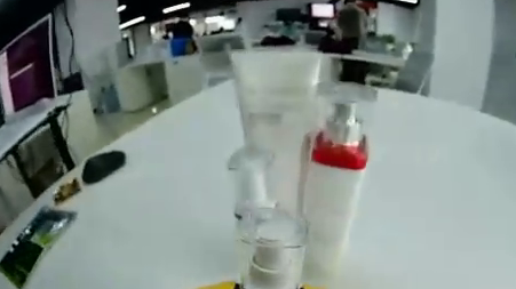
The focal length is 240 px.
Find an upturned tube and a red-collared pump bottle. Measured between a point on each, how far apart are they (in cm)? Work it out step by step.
Upturned tube: pixel (274, 112), depth ~ 15.6 cm
Red-collared pump bottle: pixel (334, 199), depth ~ 16.2 cm
Difference across the image ~ 7.1 cm
Depth difference = 16.2 - 15.6 = 0.6 cm
Straight-line distance = sqrt(difference across the image**2 + depth difference**2) = sqrt(7.1**2 + 0.6**2) = 7.1 cm
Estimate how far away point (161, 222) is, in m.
0.279
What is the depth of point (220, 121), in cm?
55.7
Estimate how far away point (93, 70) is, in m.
2.881
